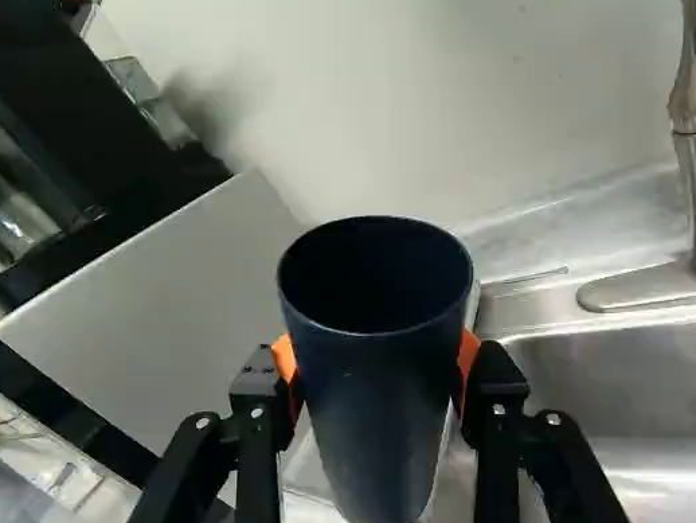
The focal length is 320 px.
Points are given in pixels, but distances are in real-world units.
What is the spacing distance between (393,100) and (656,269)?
1.220 ft

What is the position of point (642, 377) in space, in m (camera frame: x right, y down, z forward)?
(0.320, 0.126, 0.314)

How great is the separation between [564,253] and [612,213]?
0.073m

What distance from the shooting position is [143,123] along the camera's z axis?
0.431 m

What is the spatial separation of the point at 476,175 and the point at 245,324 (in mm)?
372

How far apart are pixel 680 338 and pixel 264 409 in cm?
39.0

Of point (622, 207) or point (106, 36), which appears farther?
point (106, 36)

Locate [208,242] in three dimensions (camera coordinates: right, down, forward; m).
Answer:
(-0.173, -0.023, 0.417)

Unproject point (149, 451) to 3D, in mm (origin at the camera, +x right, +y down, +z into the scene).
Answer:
(-192, 185, 320)

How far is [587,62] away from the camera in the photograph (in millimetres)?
318

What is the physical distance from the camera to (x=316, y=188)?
56.9cm

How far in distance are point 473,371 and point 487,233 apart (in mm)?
368

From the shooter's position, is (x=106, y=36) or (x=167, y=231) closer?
(x=167, y=231)

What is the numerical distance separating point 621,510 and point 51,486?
1085 millimetres

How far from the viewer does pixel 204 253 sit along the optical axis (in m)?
0.410

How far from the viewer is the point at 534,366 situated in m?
0.373

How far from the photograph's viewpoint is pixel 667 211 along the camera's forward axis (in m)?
0.334

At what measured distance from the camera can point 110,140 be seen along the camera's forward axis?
398 millimetres

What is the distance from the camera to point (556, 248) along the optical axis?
0.413m

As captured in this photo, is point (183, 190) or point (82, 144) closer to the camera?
point (82, 144)

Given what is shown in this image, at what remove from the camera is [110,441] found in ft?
0.991
